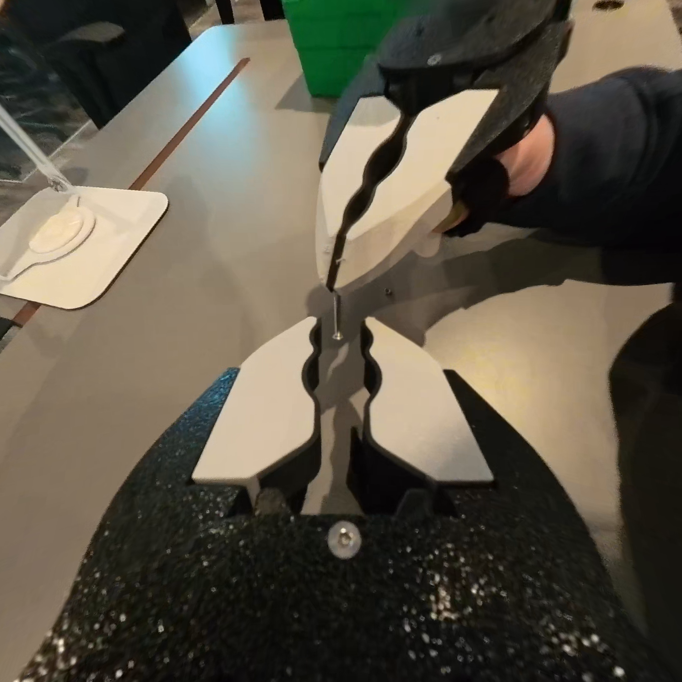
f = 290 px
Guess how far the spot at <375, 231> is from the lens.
4.3 in
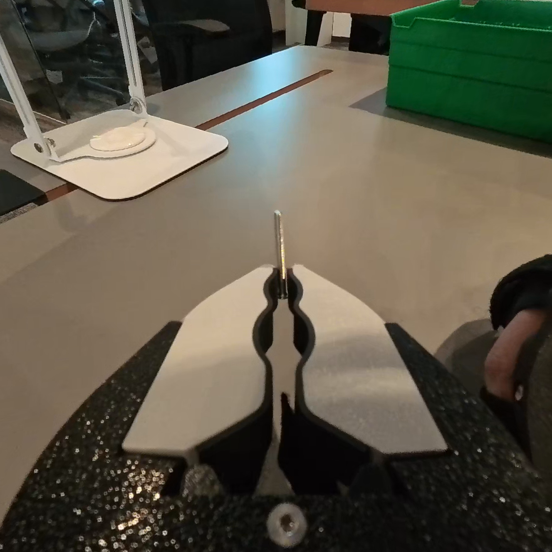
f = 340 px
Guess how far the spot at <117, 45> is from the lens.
118.7 in
